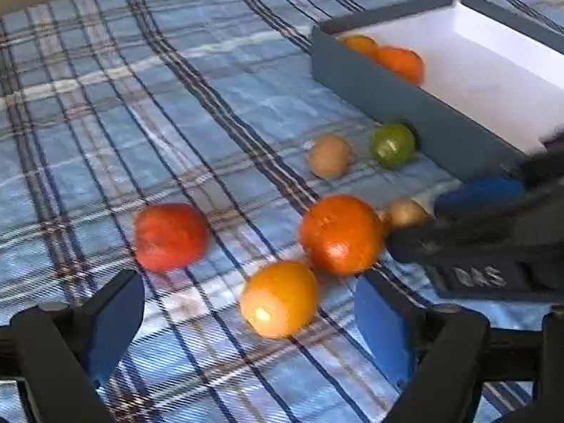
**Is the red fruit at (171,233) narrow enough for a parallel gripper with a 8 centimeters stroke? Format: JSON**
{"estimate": true}

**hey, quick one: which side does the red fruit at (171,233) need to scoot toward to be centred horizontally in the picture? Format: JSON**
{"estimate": "right"}

